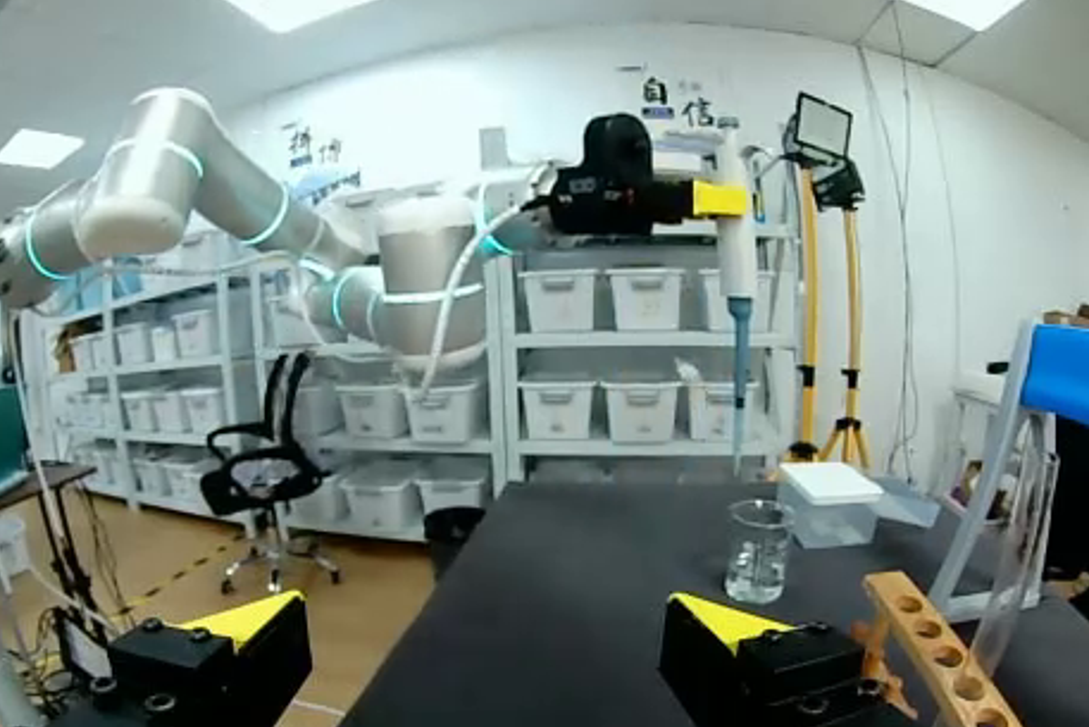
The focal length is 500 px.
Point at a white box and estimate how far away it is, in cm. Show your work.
Location: (561, 296)
Endpoints: (525, 300), (594, 300)
Size in the image = 594 − 525 = 69 px
Physical size ≈ 25.9 cm
Depth = focal length × physical size / size in the image = 500 × 25.9 / 69 = 187.7 cm
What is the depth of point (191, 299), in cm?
263.4
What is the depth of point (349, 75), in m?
2.346
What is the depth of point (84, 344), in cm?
268.1
